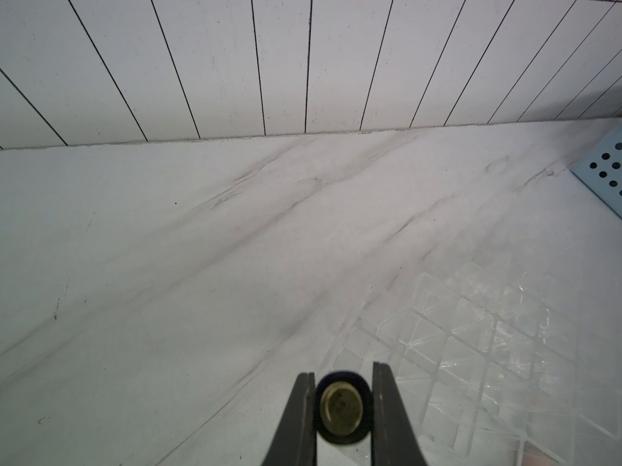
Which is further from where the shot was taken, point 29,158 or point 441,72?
point 441,72

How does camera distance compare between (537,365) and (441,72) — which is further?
(441,72)

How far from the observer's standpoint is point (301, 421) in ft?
0.232

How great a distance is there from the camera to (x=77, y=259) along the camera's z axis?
22.7 cm

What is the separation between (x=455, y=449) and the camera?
18.4cm

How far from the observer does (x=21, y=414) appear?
7.09 inches

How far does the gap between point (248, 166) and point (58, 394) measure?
21.8 cm

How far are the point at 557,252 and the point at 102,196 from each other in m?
0.460

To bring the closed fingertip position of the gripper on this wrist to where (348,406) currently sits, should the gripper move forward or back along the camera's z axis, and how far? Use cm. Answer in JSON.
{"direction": "back", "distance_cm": 2.0}

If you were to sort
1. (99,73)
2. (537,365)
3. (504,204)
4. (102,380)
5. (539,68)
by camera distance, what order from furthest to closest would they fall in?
(539,68), (504,204), (99,73), (537,365), (102,380)

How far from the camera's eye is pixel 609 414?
201mm

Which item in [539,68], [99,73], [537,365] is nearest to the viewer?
[537,365]

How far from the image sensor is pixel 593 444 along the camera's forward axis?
0.625 feet

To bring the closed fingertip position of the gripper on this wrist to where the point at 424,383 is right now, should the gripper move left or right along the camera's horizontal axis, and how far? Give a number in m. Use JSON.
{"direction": "right", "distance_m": 0.084}

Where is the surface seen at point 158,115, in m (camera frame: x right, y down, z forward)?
(-0.162, -0.118, 0.293)

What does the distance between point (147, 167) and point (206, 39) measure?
12.6cm

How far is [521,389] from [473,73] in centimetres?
32.5

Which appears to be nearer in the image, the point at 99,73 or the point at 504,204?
the point at 99,73

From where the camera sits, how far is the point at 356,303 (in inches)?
8.90

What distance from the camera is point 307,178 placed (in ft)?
0.924

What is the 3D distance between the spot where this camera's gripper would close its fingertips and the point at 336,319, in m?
0.126

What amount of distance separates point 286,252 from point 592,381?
0.939 feet

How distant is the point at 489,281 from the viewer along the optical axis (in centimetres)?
24.5

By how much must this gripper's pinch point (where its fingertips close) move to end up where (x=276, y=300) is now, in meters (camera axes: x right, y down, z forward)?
(-0.034, 0.002, 0.128)

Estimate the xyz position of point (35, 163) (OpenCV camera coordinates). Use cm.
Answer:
(-25.8, -6.1, 26.5)

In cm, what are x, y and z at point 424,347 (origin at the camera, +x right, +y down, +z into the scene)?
(9.5, 9.0, 21.3)
